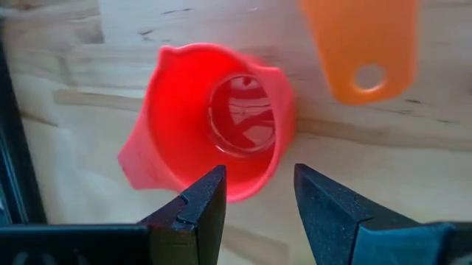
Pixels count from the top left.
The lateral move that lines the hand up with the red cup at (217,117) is 2.7 cm left.
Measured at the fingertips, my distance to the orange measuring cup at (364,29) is 6.8 cm.
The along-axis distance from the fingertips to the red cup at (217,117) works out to 6.3 cm.
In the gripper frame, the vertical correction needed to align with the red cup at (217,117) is 0.8 cm up.
